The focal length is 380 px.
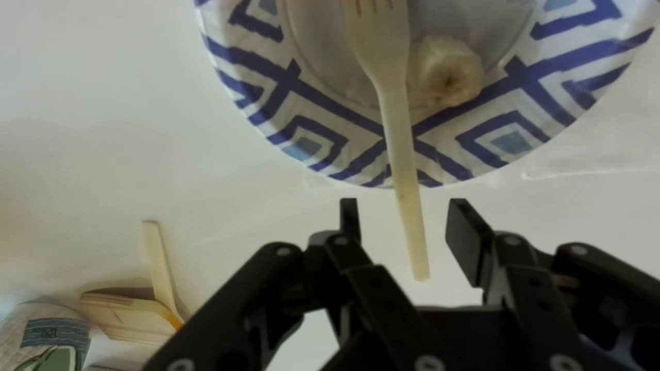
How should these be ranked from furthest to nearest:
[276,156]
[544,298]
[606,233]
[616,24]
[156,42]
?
[606,233]
[276,156]
[156,42]
[616,24]
[544,298]

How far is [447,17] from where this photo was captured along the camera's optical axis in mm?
150

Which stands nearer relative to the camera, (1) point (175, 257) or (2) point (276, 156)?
(2) point (276, 156)

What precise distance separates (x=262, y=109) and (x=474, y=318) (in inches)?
4.01

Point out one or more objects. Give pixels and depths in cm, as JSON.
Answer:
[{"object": "pale fork", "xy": [397, 119], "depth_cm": 15.9}, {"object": "donut", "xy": [448, 74], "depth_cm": 15.2}, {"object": "blue-and-white bowl", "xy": [330, 139], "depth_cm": 16.2}]

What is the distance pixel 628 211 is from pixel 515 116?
0.139 meters

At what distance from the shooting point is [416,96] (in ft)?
0.535

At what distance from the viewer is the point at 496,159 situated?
16.1 cm

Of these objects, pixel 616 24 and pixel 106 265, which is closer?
pixel 616 24

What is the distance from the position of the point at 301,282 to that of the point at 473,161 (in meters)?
0.094

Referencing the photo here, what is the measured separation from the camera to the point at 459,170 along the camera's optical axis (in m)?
0.164

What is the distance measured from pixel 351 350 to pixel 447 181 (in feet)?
0.340

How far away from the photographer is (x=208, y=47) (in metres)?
0.127

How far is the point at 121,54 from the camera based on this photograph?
159 millimetres

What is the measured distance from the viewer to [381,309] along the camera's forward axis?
86 millimetres

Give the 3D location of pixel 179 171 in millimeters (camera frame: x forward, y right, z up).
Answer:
(201, -81, 8)

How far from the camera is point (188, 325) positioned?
0.087 m

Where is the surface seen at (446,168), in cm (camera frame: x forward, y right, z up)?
(16.6, 5.0, 0.8)
